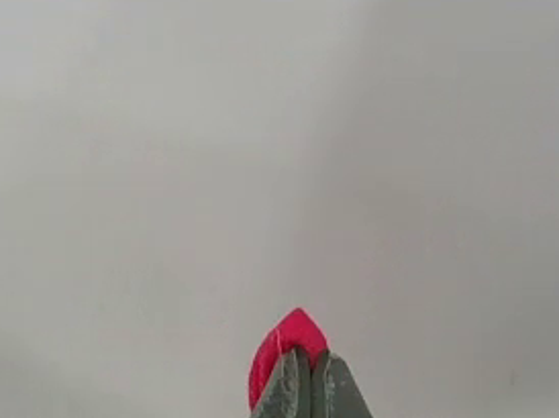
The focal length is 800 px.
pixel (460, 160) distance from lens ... 71.4 centimetres
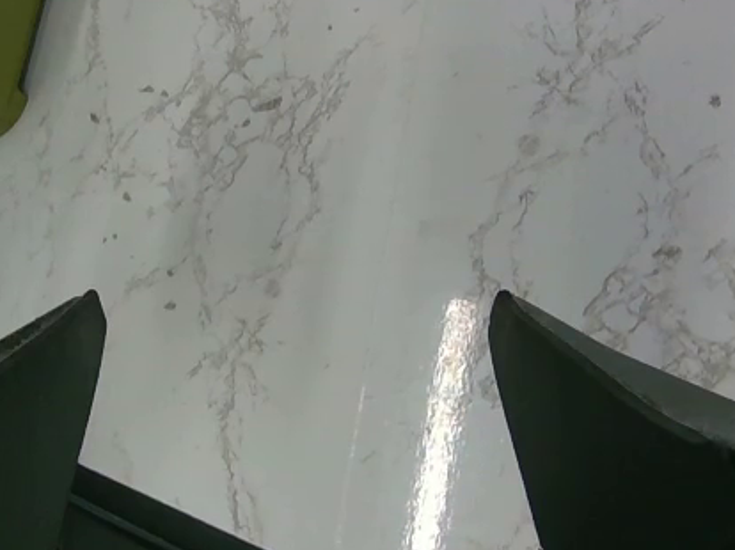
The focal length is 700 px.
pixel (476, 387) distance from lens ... 41.3 centimetres
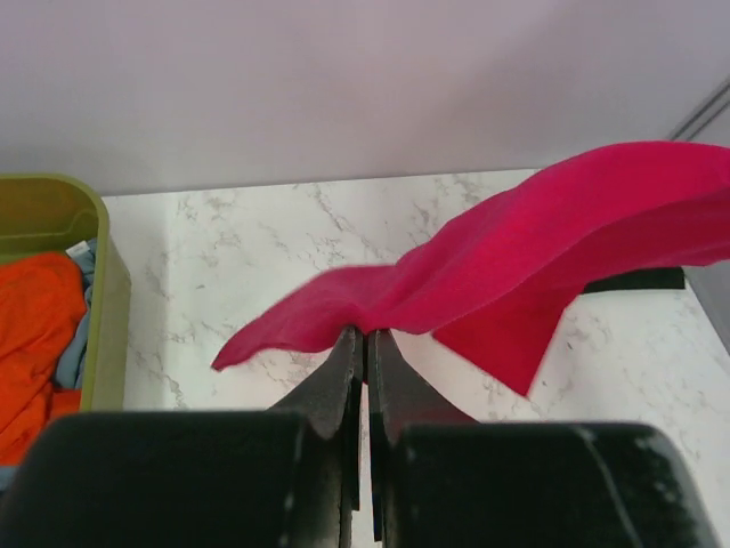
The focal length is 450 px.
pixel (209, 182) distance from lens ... 70.5 centimetres
